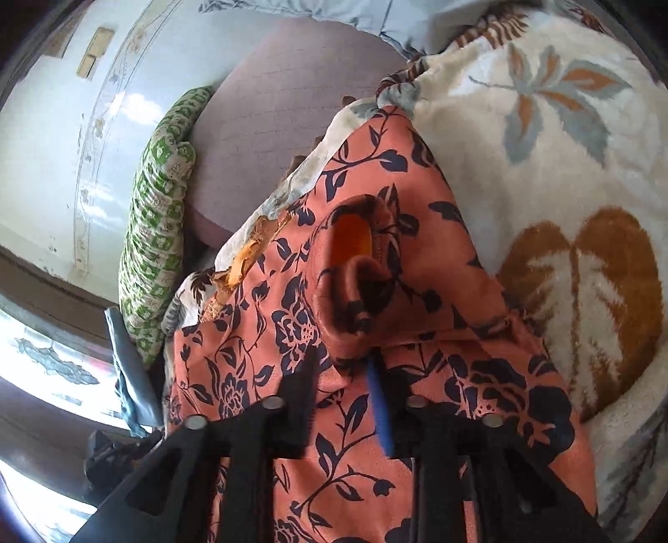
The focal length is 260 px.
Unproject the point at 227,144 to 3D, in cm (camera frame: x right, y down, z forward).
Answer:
(-19.0, -24.0, 36.3)

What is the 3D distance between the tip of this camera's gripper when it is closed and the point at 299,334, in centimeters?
6.3

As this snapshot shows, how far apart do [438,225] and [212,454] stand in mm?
135

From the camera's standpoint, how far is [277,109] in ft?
1.064

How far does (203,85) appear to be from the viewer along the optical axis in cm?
45.3

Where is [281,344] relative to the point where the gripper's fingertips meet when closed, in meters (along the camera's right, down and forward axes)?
(-0.046, 0.010, 0.066)

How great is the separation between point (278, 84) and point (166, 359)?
64.7 centimetres

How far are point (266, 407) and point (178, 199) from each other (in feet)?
1.497

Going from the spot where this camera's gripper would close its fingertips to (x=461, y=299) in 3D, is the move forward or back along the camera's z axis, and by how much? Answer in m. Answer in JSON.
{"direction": "back", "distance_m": 0.024}

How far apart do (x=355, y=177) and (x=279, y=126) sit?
0.261 metres

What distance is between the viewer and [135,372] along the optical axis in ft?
1.598

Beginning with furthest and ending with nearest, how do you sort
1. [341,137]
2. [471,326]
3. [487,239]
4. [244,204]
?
1. [244,204]
2. [341,137]
3. [487,239]
4. [471,326]

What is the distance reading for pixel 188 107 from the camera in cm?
37.5

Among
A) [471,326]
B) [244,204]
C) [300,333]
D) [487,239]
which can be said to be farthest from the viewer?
[244,204]

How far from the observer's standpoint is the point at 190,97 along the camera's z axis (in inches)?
15.40

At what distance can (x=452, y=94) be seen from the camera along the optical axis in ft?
0.570

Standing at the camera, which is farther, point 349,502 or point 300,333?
point 300,333

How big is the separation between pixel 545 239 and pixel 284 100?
0.386 metres

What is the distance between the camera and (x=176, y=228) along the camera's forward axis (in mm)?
423

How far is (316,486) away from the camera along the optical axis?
0.128 m

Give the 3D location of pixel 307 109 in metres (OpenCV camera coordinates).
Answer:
(-0.047, -0.266, 0.322)

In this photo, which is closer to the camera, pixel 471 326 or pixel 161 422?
pixel 471 326

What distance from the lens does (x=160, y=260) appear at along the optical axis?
431 millimetres

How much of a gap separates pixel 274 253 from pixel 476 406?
0.694 feet

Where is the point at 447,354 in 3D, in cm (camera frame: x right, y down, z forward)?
(5.3, 3.3, 11.4)

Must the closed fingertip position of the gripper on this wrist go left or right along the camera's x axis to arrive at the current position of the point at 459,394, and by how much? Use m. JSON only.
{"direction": "right", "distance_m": 0.055}

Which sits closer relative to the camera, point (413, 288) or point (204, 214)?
point (413, 288)
